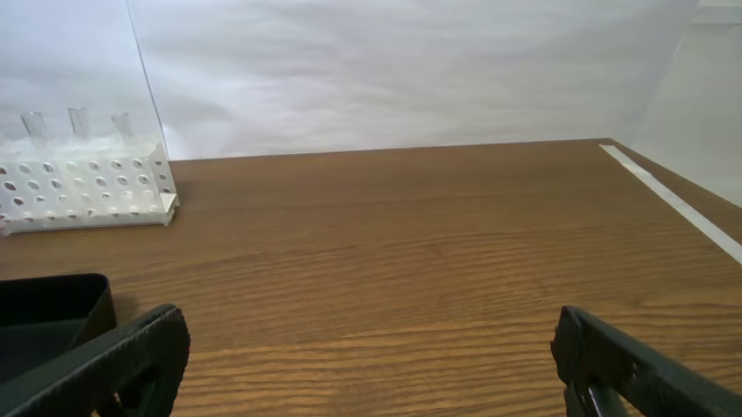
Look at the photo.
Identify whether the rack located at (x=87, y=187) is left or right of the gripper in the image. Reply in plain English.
The rack located at (x=87, y=187)? left.
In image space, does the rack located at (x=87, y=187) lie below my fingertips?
No.
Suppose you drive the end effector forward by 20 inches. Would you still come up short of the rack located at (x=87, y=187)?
No
